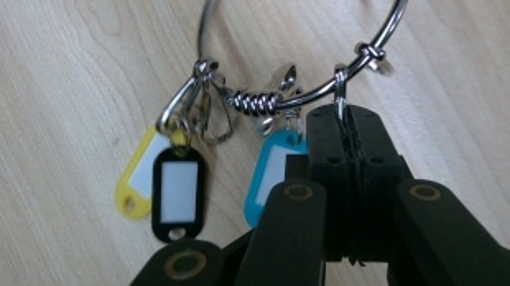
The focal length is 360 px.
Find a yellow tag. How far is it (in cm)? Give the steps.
Pixel: (134, 189)
Opposite edges: (128, 215), (153, 127)
Size in the image = sqrt((153 - 128)**2 + (215 - 127)**2) = 91 px
Physical size ~ 4.2 cm
Depth = focal length * physical size / size in the image = 360 * 4.2 / 91 = 16.6 cm
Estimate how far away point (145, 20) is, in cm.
15.6
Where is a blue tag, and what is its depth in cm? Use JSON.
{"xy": [282, 145], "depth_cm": 14.4}
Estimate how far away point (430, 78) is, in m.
0.156
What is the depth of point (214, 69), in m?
0.156
